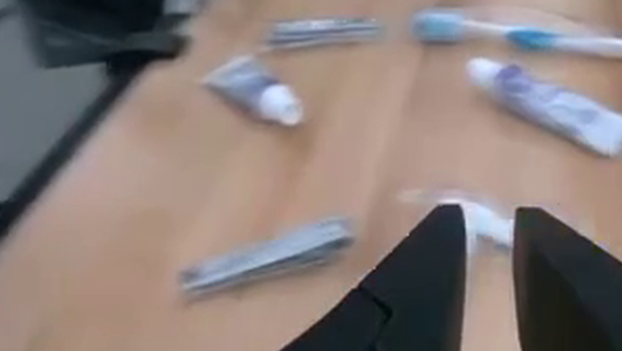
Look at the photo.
Which is at a greater distance from the camera, the point at column 176, row 9 or the point at column 199, row 205?
=> the point at column 176, row 9
Along the viewing direction, how far away is the point at column 218, row 316 in inches? A rough figure will do.
=> 13 in
What's the distance from my viewpoint to the point at column 230, row 34 in inches? A rough figure will do.
=> 20 in
how much behind the point at column 372, row 349 is the point at column 253, row 312
[inches] A rough figure will do.
=> 10 in
